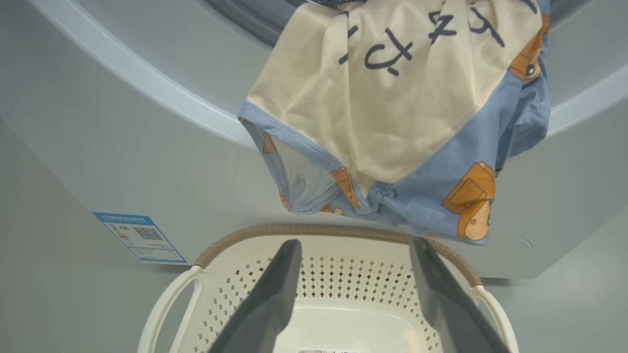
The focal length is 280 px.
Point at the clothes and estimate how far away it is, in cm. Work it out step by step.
Position in the image: (384, 113)
Endpoints: (239, 120), (548, 121)
Apparent size = √((548 − 239)² + (121 − 120)²) = 309 px
True size ≈ 20.0 cm
Depth = focal length × true size / apparent size = 280 × 20.0 / 309 = 18.1 cm
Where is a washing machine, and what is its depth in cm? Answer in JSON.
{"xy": [101, 141], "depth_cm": 22.5}
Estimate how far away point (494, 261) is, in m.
0.373
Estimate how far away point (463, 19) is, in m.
0.148
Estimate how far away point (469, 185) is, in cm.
16.3
